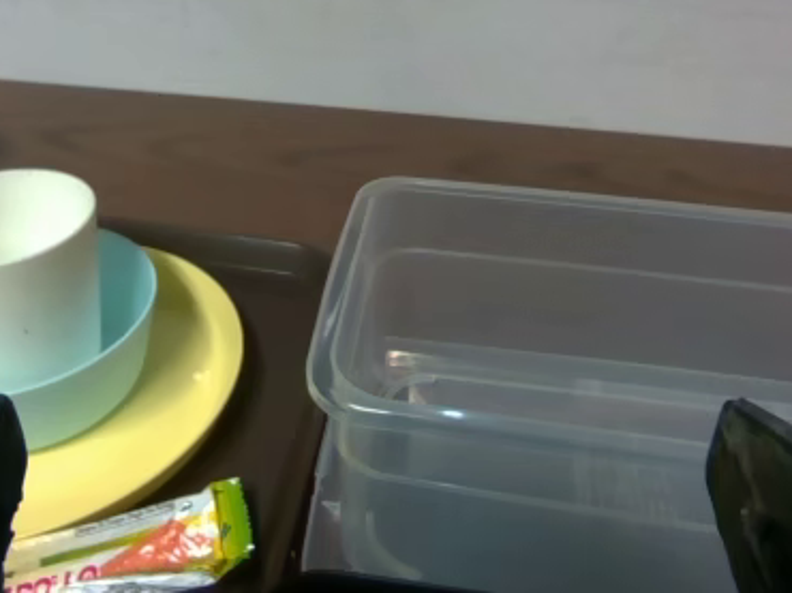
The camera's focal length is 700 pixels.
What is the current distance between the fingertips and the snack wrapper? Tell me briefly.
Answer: Measured at the fingertips, my distance to the snack wrapper is 18.1cm.
